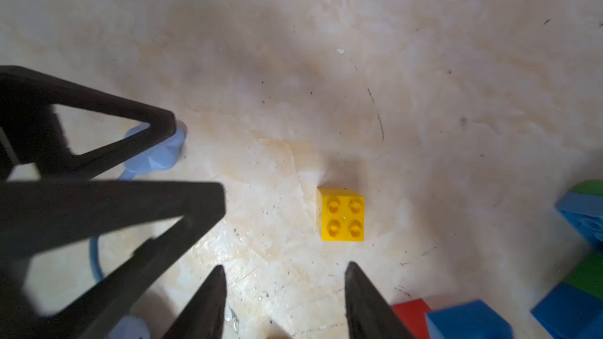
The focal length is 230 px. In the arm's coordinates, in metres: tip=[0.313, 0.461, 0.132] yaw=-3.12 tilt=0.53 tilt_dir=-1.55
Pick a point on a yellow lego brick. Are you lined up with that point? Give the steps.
Yellow lego brick: pixel (339, 202)
Where the gripper would land: (282, 218)
Error right in the picture ~ 0.042 m
Error up in the picture ~ 0.019 m
Picture right, in the arm's axes = (cos(yaw), sin(yaw)) = (cos(-3.12), sin(-3.12)) = (-1.000, -0.022)
Picture up, in the arm's axes = (-sin(yaw), cos(yaw)) = (0.022, -1.000)
Move = error right * picture right + error up * picture up = 0.042 * (-1.000, -0.022) + 0.019 * (0.022, -1.000) = (-0.042, -0.020) m
Goal = tip + move = (0.313, 0.461) + (-0.042, -0.020) = (0.271, 0.441) m
Distance to move = sqrt((-0.042)**2 + (-0.020)**2) = 0.047 m
Lined up (within 0.02 m)? 0.047 >= 0.02, so no
